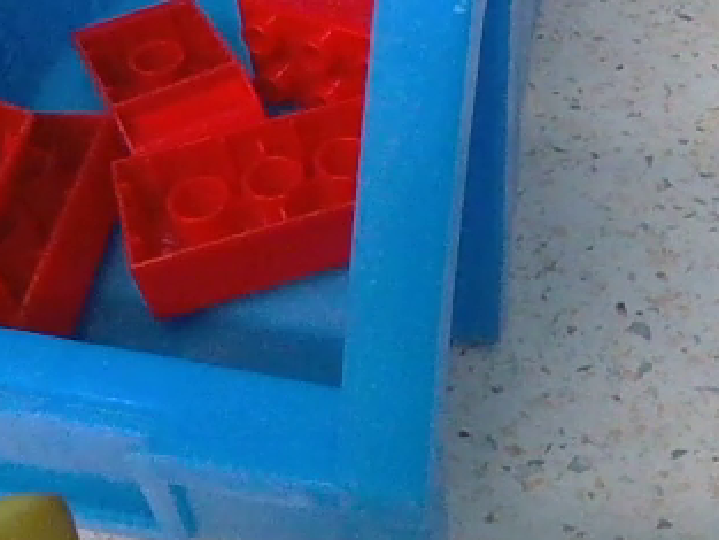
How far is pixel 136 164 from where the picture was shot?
0.665 feet

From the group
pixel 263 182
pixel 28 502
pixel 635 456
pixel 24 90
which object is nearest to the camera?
pixel 28 502

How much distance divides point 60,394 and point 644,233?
13.5cm

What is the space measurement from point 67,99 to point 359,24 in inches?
3.46

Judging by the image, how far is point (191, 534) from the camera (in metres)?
0.148

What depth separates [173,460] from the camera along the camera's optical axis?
5.02 inches

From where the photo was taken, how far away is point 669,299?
0.647 feet

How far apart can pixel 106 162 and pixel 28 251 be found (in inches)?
1.09

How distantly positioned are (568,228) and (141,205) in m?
0.097

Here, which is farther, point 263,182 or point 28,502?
point 263,182

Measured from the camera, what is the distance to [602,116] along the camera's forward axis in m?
0.236

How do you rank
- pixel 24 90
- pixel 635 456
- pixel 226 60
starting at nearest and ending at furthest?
pixel 635 456 → pixel 226 60 → pixel 24 90

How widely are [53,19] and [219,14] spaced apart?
4.5 cm

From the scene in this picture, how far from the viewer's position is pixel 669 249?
206mm

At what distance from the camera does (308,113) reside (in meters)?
0.205

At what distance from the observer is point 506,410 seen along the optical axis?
0.609 ft

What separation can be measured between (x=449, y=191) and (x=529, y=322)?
0.333ft

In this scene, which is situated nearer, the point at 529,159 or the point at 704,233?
the point at 704,233

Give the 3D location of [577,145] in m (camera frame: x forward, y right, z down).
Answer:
(0.230, 0.057, -0.033)

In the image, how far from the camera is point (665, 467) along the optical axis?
0.173m

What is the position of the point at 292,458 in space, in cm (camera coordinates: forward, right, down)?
(12.4, -0.8, 2.5)

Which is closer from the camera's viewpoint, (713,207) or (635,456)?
(635,456)

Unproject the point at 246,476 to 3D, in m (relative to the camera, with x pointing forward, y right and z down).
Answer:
(0.125, -0.014, 0.027)
